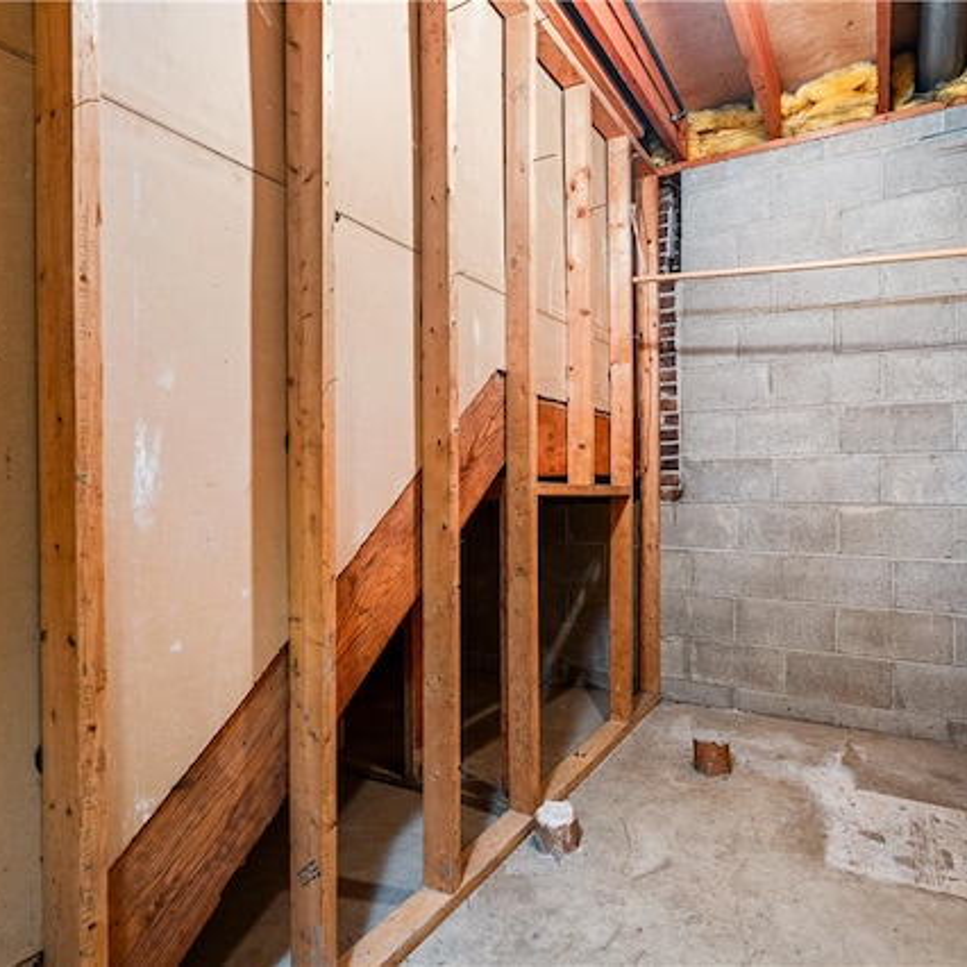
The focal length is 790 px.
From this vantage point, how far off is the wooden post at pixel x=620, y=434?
about 281.8 cm

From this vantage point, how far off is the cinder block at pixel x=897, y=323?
about 271.3 cm

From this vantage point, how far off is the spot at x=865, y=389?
about 275.2 cm

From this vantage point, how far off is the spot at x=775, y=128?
about 286.0 cm

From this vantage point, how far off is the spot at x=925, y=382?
about 267.3 cm

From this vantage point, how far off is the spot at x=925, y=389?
about 267.3 cm

